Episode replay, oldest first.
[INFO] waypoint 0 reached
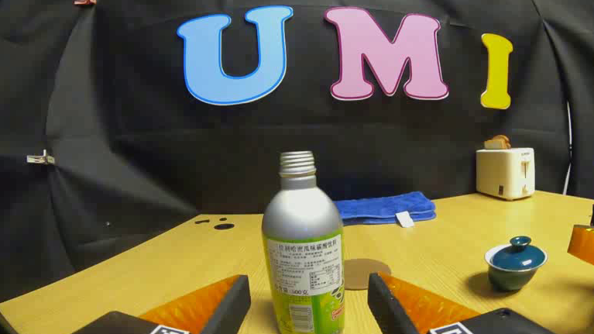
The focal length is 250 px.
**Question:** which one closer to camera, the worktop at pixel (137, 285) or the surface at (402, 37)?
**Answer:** the worktop at pixel (137, 285)

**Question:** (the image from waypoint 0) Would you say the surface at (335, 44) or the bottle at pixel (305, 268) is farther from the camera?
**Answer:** the surface at (335, 44)

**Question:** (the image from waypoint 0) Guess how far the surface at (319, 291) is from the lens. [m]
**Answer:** 0.172 m

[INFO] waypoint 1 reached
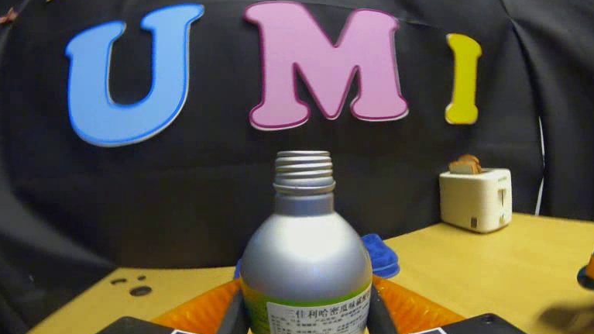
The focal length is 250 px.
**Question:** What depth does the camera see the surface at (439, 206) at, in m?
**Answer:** 0.539 m

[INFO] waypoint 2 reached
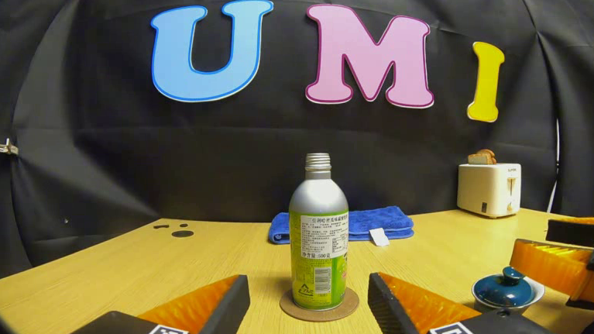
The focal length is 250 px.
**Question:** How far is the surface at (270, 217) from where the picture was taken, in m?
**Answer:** 0.616 m

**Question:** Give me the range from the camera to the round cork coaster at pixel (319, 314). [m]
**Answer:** 0.230 m

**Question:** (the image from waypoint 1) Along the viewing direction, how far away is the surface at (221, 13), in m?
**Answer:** 0.408 m

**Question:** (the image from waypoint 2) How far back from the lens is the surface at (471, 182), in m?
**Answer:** 0.585 m

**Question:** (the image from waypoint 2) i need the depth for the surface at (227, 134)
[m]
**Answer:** 0.574 m

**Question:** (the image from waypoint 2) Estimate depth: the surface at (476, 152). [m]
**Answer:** 0.617 m

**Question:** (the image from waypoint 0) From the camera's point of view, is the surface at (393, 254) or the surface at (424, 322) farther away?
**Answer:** the surface at (393, 254)

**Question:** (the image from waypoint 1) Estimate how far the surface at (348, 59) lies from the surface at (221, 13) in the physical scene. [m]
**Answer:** 0.297 m

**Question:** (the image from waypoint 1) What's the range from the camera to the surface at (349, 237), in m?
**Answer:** 0.104 m

